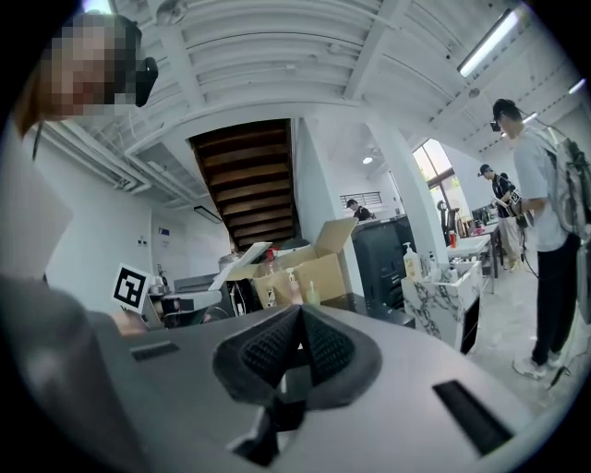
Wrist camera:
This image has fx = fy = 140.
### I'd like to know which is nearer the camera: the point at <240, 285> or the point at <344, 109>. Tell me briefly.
That would be the point at <240, 285>.

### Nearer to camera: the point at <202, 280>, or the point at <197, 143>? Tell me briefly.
The point at <202, 280> is nearer.

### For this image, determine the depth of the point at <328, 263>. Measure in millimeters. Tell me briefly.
Its depth is about 822mm.

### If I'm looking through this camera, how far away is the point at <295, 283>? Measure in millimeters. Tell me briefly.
It's about 742mm away.

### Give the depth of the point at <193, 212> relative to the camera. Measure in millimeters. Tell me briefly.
I'd estimate 2854mm.

